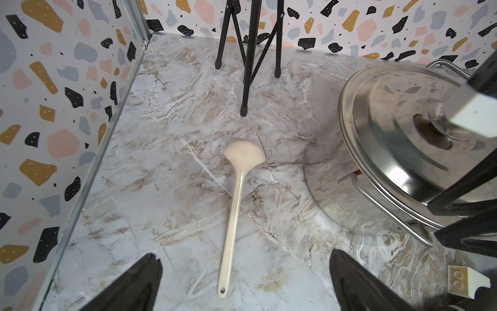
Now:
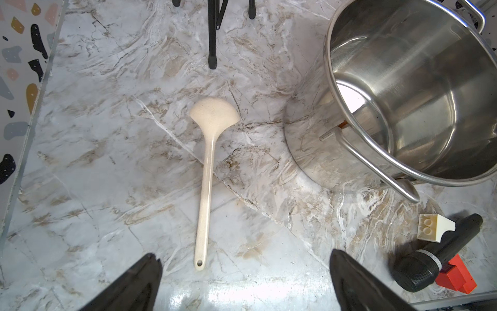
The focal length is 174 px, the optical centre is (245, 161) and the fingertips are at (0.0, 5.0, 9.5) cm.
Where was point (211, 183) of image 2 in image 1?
[237, 214]
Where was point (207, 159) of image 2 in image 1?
[236, 192]
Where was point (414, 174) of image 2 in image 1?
[426, 220]
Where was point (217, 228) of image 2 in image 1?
[240, 258]
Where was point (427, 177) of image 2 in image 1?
[438, 223]
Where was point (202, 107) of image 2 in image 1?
[235, 148]
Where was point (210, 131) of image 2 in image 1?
[241, 168]
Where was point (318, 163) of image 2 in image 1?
[336, 203]
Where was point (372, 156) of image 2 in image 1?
[385, 201]
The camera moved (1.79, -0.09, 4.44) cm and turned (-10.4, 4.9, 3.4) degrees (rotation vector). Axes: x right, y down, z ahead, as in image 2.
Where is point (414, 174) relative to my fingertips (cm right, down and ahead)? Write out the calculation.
In image 1: (426, 220)
Lens distortion: small
Corrected for the turn = (426, 220) rotated by (10.4, -4.9, -3.4) degrees = (394, 174)
Disparity in x = 394 − 414 = -20 px
Pixels from centre = 394 − 245 = 149 px
Depth = (focal length × move right − pixels from centre × move ahead) ÷ disparity = (174 × 1.79 − 149 × 4.44) ÷ (-20) = (311.46 − 661.56) ÷ (-20) = -350.1 ÷ (-20) = 17.5 cm
Right of the camera ≈ 17.0 cm
Down from the camera ≈ 1.1 cm
From the fingertips = (right, down, depth) − fingertips = (17.0, 1.1, 17.5) − (0.0, 5.0, 9.5) = (17.0, -3.9, 8.0) cm
Is that point where the fingertips would close? no
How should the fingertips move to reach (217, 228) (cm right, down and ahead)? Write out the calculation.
In image 1: (240, 258)
Lens distortion: small
Corrected for the turn = (240, 258) rotated by (10.4, -4.9, -3.4) degrees = (230, 221)
Disparity in x = 230 − 217 = 13 px
Pixels from centre = 230 − 245 = -15 px
Depth = (focal length × move right − pixels from centre × move ahead) ÷ disparity = (174 × 1.79 − (-15) × 4.44) ÷ 13 = (311.46 − (-66.6)) ÷ 13 = 378.06 ÷ 13 = 29.1 cm
Right of the camera ≈ -4.7 cm
Down from the camera ≈ 10.4 cm
From the fingertips = (right, down, depth) − fingertips = (-4.7, 10.4, 29.1) − (0.0, 5.0, 9.5) = (-4.7, 5.4, 19.6) cm
Is that point where the fingertips would close? no
